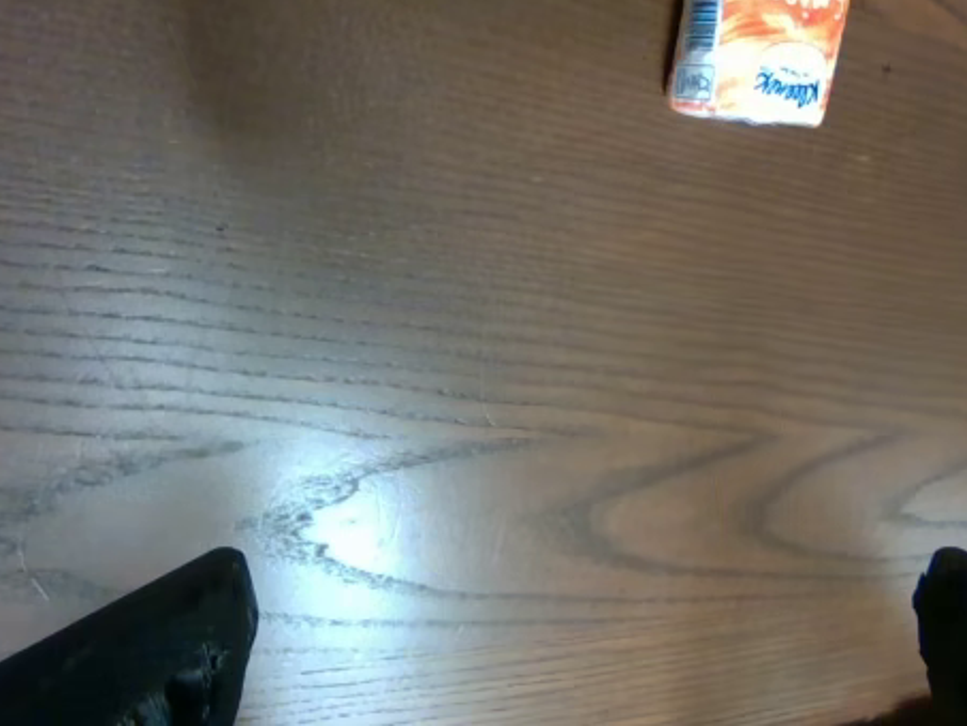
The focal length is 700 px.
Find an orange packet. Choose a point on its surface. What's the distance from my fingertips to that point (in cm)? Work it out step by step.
Where the fingertips would meet: pixel (571, 589), depth ≈ 9.5 cm
Orange packet: pixel (767, 3), depth ≈ 22.0 cm
Forward = object depth − fingertip depth = 22.0 − 9.5 = 12.5 cm
Right of the fingertips ≈ 6.1 cm
Down from the fingertips ≈ -14.3 cm
Straight-line distance = √(forward² + right² + down²) = √(12.5² + 6.1² + (-14.3)²) = 19.9 cm
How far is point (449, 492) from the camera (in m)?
0.269
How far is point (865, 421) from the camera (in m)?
0.354
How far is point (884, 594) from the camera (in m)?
0.410
